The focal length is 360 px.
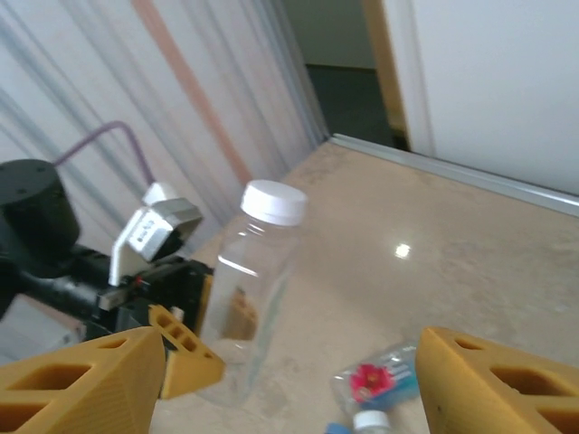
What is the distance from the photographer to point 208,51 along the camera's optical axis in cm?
76.2

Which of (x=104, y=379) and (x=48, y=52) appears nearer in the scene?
(x=104, y=379)

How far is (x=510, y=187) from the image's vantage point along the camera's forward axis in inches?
24.39

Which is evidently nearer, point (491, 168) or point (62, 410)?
point (62, 410)

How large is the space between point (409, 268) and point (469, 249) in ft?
0.32

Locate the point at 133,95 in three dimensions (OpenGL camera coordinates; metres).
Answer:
(-0.308, 0.239, -0.708)

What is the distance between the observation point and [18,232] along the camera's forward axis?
243 mm

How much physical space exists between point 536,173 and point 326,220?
0.40 m

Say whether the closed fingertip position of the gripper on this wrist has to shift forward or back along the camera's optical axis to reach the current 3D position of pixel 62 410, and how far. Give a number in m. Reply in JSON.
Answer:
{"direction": "back", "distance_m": 0.037}

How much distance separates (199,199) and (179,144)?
0.14 m

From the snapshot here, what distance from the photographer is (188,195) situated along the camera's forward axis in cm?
85.2

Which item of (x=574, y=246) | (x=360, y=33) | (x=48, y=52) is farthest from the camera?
(x=360, y=33)

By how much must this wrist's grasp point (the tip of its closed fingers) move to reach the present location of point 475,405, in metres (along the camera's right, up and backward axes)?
(0.034, -0.002, 0.028)

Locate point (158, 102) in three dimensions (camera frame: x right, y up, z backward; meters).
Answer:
(-0.268, 0.234, -0.740)

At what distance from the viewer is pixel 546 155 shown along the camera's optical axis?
623 mm

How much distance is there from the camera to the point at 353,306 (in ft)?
1.89

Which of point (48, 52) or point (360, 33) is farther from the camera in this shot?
point (360, 33)

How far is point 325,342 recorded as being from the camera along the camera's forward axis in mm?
550

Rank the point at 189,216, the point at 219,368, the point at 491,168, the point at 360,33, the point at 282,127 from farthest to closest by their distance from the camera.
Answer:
the point at 360,33, the point at 282,127, the point at 491,168, the point at 189,216, the point at 219,368

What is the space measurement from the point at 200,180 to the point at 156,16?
0.35 metres

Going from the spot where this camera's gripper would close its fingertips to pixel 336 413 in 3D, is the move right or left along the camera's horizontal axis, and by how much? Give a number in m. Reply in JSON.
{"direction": "right", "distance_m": 0.065}

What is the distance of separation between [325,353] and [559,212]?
42.6 centimetres

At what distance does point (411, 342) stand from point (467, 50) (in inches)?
19.44

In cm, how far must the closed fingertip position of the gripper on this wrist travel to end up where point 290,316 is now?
53.2

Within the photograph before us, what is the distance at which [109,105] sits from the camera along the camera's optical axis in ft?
2.26

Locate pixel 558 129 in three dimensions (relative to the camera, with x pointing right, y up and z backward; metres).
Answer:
(0.444, 0.139, -0.578)

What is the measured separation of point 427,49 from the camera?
665 millimetres
